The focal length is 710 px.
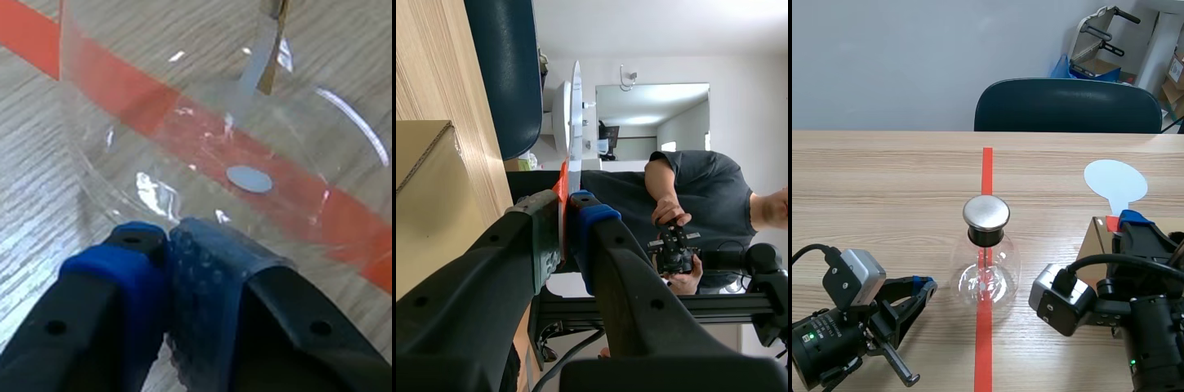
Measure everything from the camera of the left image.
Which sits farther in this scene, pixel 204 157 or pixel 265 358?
pixel 204 157

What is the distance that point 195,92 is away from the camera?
0.646 feet

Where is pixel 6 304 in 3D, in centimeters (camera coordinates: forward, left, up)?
(15.8, 4.3, -2.5)

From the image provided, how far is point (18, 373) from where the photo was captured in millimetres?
78

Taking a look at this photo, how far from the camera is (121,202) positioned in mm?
170

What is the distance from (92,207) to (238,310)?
83mm

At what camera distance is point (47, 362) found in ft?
0.27

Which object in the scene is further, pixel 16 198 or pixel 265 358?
pixel 16 198

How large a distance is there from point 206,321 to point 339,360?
3.1 centimetres

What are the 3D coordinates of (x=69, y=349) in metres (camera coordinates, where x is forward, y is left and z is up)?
(0.084, 0.015, -0.019)

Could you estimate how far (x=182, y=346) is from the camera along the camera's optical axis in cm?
12.2

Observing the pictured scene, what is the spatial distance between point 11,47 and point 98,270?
0.14 m

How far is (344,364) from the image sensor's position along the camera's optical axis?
83 millimetres

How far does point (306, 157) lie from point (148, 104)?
0.04 m

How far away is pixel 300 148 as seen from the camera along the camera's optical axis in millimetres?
186

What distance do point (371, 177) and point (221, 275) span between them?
0.09 metres

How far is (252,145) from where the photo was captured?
0.18m

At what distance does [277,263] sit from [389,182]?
0.09 metres

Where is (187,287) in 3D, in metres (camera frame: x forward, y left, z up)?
(0.116, 0.001, -0.015)

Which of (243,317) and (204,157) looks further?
(204,157)

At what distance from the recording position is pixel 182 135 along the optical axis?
18.4cm
